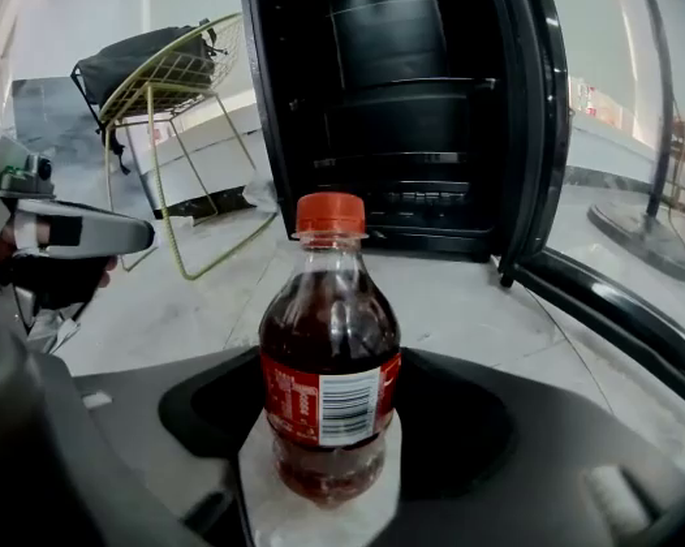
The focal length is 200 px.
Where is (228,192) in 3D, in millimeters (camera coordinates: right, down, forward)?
(-491, -344, 723)

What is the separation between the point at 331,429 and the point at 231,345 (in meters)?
0.20

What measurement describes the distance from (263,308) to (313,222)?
227mm

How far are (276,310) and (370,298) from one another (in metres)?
0.04

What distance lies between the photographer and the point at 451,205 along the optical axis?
0.965 ft

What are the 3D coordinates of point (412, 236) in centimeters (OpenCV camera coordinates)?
(10.9, -5.7, 29.5)

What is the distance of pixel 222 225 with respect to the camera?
62.6 centimetres

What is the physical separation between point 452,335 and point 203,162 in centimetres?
99.0

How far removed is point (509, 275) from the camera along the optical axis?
21.5 centimetres

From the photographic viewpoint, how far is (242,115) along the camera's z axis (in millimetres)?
534

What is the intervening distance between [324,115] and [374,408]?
471 millimetres

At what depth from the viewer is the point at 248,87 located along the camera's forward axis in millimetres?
565

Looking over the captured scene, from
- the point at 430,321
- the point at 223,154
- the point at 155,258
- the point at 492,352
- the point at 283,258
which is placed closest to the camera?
the point at 492,352

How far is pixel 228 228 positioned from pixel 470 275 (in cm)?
67.2

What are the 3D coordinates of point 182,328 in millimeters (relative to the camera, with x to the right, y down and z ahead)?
(-235, 89, 241)

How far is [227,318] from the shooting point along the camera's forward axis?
254 mm

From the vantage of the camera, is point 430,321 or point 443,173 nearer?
point 430,321

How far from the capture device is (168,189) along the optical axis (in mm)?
698

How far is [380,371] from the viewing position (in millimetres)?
70

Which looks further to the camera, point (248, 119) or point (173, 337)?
point (248, 119)

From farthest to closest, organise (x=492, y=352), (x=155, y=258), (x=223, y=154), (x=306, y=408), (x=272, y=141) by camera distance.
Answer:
(x=223, y=154), (x=155, y=258), (x=272, y=141), (x=492, y=352), (x=306, y=408)

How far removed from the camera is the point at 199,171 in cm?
66.2

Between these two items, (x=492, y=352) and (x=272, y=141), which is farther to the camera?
(x=272, y=141)
